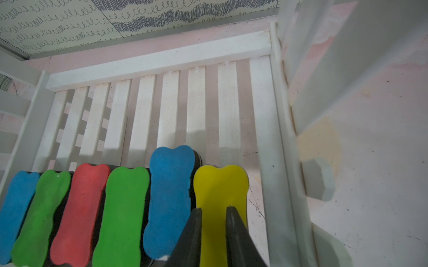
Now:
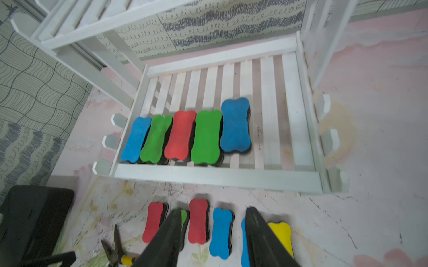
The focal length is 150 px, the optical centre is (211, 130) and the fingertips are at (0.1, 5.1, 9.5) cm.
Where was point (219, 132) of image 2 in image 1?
[143, 216]
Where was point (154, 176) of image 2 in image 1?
out of view
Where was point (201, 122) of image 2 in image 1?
[115, 191]
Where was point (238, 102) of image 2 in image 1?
[177, 154]
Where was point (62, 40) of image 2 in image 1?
out of view
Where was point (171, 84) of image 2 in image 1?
[85, 104]
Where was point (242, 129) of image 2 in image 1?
[181, 212]
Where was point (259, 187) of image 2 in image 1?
out of view
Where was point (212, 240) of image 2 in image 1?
out of view
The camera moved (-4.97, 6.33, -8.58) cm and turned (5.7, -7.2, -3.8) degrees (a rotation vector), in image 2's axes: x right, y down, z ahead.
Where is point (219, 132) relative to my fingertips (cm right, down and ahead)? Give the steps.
In image 1: (143, 216)
Lens distortion: small
With the camera's turn undone = (143, 216) rotated by (-5.7, 7.2, 3.8) degrees = (155, 228)
Parallax in y = 228 − 132 = 96 px
Pixels from centre = 228 − 130 = 98 px
Depth = (focal length × move down − pixels from centre × move ahead) ÷ parallax = (150 × 6.33 − 98 × (-8.58)) ÷ 96 = (949.5 − (-840.84)) ÷ 96 = 1790.34 ÷ 96 = 18.6 cm
Right of the camera = (x − centre x) × depth ÷ focal length = (219 − 211) × 18.6 ÷ 150 = 1.0 cm
Down from the camera = (y − centre y) × depth ÷ focal length = (132 − 130) × 18.6 ÷ 150 = 0.2 cm
Offset = (right, down, depth) − fingertips = (1.0, 0.2, 18.6) − (0.1, 5.1, 9.5) = (0.9, -4.9, 9.1) cm
Between the fingers? no
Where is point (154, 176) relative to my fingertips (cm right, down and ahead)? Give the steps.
In image 1: out of view, so can't triangulate
Depth ≈ 21.0 cm
Right of the camera ≈ -8.0 cm
Down from the camera ≈ 6.0 cm
Offset = (right, down, depth) − fingertips = (-8.0, 6.0, 21.0) − (0.1, 5.1, 9.5) = (-8.1, 0.9, 11.5) cm
Between the fingers? no
